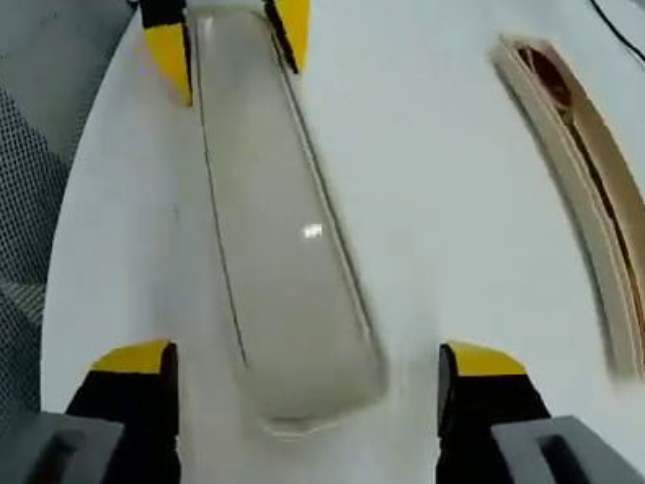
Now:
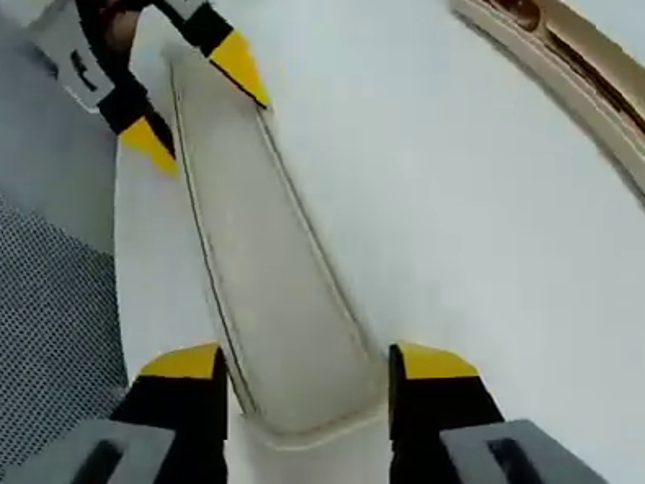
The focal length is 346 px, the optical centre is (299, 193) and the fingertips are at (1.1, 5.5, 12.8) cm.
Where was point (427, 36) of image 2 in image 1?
[463, 76]
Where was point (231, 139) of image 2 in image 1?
[251, 87]
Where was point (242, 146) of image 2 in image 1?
[264, 99]
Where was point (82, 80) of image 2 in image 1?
out of view
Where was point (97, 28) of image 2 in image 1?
out of view
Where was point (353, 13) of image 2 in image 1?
[402, 23]
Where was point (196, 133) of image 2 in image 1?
[213, 70]
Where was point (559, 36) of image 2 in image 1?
[578, 132]
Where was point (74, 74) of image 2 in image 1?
out of view
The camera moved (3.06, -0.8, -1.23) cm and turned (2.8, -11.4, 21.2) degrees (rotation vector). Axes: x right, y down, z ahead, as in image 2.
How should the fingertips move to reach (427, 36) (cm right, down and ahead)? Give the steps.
Same point in image 1: (463, 76)
Lens distortion: significant, but it mostly cancels in the depth
Corrected for the turn = (463, 76) rotated by (-2.8, 11.4, -21.2) degrees = (493, 14)
Parallax in x = 493 - 427 = 66 px
Pixels from centre = 493 - 299 = 194 px
Depth = (focal length * move right - pixels from centre * move ahead) / parallax = (346 * 3.06 - 194 * (-1.23)) / 66 = (1058.76 - (-238.62)) / 66 = 1297.38 / 66 = 19.7 cm
Right of the camera ≈ 8.2 cm
Down from the camera ≈ -10.2 cm
Offset = (right, down, depth) - fingertips = (8.2, -10.2, 19.7) - (1.1, 5.5, 12.8) = (7.1, -15.7, 6.9) cm
Between the fingers? no
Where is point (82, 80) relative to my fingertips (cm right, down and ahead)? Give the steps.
Same point in image 1: out of view, so can't triangulate
Depth ≈ 15.8 cm
Right of the camera ≈ -12.1 cm
Down from the camera ≈ -6.3 cm
Offset = (right, down, depth) - fingertips = (-12.1, -6.3, 15.8) - (1.1, 5.5, 12.8) = (-13.2, -11.8, 3.0) cm
Between the fingers? no
